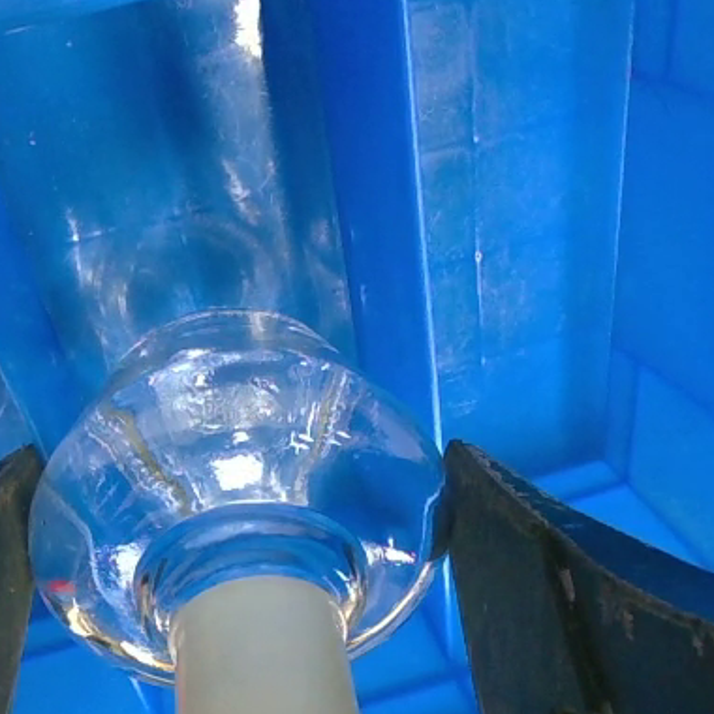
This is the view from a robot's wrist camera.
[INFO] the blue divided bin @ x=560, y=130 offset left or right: right 0.083 metres
